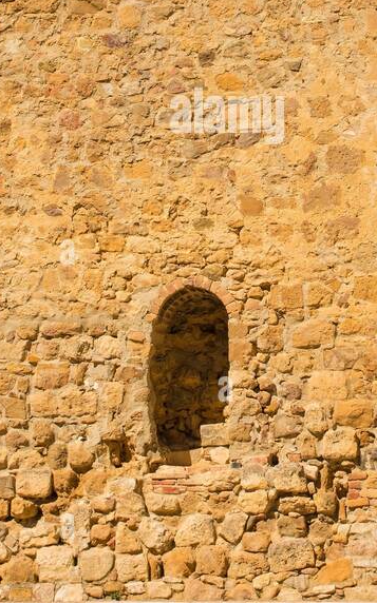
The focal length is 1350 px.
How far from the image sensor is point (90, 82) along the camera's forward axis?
35.3 feet

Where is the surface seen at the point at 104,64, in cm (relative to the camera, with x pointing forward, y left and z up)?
(1076, 68, 191)

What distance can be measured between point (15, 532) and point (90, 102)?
3.38 metres

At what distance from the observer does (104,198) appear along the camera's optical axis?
1064cm

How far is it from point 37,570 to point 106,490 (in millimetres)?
769

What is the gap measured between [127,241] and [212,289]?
2.55ft

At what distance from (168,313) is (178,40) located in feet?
7.18

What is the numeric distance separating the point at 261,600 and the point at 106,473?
58.7 inches

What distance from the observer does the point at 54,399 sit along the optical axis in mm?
10521

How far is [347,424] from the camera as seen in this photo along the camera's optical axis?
10169 millimetres

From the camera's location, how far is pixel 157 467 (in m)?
10.4

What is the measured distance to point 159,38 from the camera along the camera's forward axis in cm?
1072

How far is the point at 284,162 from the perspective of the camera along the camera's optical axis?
10466 millimetres

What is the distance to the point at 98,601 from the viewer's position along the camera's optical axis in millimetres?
9880

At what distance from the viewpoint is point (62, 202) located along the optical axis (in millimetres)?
10680

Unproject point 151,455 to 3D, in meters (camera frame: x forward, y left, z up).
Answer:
(10.32, 0.28, -1.16)

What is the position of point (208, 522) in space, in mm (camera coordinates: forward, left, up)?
(10128, -151, -1617)

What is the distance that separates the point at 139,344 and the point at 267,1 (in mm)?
2907
